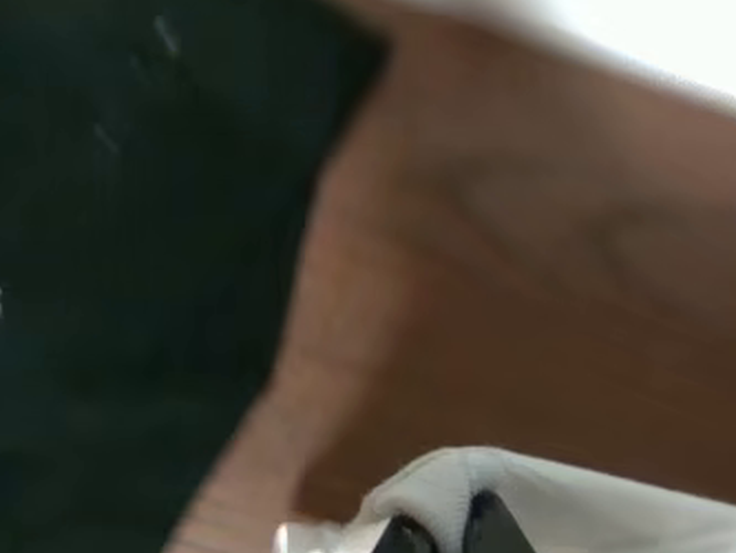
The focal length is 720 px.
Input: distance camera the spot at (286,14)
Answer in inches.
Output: 14.9 in
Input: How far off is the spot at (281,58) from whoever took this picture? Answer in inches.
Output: 14.8 in
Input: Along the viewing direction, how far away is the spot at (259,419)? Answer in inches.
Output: 13.7 in
